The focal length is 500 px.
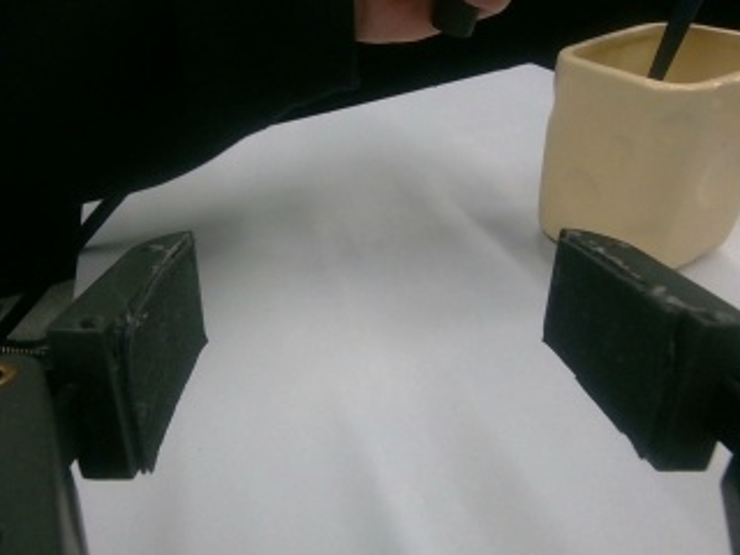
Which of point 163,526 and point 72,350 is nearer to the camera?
point 72,350

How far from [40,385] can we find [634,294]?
89 millimetres

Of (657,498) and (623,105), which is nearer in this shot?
(657,498)

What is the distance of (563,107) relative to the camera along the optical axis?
27.0 centimetres

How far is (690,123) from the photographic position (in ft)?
0.73

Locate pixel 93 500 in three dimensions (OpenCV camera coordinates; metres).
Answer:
(-0.120, 0.097, 0.210)

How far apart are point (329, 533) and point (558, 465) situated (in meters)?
0.10

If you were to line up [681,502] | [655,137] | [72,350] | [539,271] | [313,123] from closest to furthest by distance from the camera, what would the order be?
1. [72,350]
2. [681,502]
3. [655,137]
4. [539,271]
5. [313,123]

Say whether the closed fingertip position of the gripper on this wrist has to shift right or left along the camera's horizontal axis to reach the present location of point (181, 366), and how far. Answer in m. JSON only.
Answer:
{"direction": "left", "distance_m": 0.037}

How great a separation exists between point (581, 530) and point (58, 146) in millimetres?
321

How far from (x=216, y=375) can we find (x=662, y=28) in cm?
30.8

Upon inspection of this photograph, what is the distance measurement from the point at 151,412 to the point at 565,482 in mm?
178

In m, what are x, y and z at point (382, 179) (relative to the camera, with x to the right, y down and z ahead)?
(0.009, -0.080, 0.411)

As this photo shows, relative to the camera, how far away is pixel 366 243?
0.34 meters

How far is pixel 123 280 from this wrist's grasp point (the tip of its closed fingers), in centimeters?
5.4

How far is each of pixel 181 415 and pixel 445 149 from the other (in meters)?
0.31

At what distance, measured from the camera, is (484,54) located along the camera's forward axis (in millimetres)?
736

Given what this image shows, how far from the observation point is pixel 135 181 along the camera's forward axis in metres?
0.32

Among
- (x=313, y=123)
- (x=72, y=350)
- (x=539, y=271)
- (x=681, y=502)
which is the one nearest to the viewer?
(x=72, y=350)

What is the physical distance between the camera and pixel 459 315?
0.925 ft

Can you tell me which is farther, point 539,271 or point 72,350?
point 539,271

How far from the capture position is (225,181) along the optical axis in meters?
0.43

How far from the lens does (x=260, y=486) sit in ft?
0.69

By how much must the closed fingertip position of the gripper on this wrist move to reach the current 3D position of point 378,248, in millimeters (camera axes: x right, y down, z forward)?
(3, -26, 225)

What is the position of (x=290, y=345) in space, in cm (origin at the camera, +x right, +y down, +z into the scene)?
(-4.4, 3.7, 27.5)

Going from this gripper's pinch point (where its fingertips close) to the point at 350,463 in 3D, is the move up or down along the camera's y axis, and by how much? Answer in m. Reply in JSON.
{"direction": "down", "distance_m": 0.073}

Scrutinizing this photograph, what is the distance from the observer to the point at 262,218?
15.00 inches
